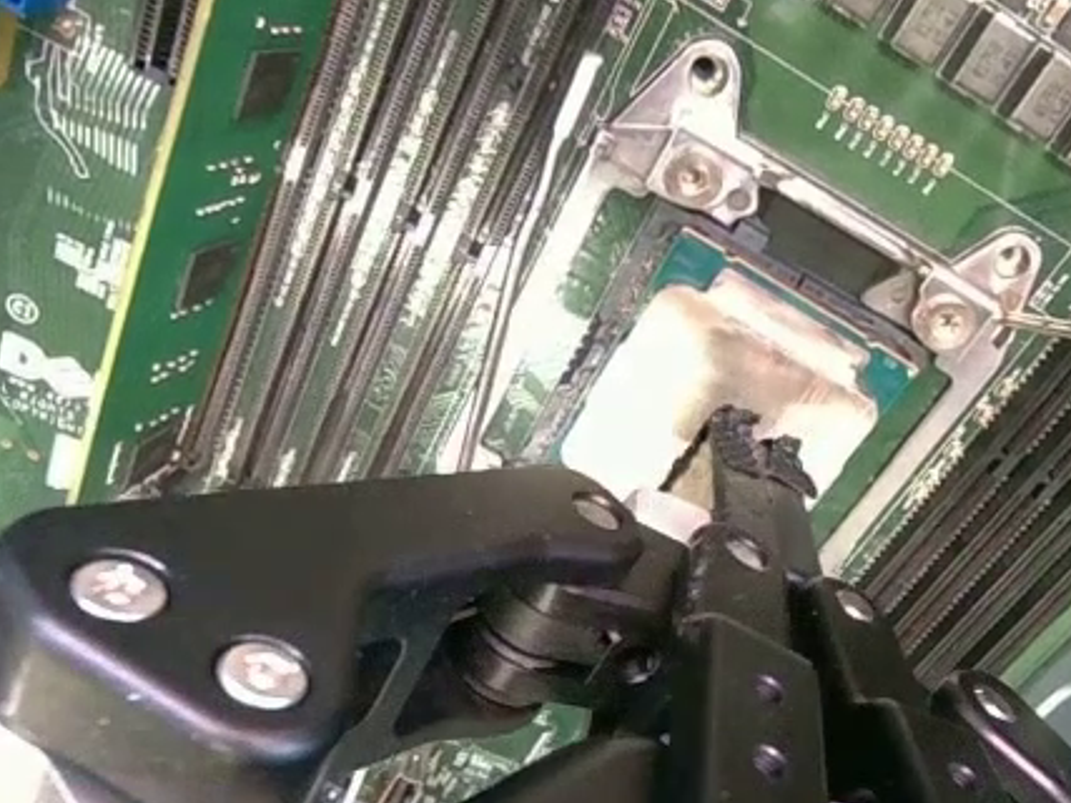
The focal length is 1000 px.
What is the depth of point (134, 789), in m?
0.07
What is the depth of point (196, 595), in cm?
7.2
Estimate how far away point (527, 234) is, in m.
0.16
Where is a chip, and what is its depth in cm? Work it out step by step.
Pixel: (206, 274)
Opposite edges: (189, 309), (223, 241)
Size in pixels = √((223 - 189)² + (309 - 241)²) = 76 px
Real size ≈ 1.1 cm
Distance = focal length × real size / size in pixels = 1000 × 1.1 / 76 = 14.5 cm
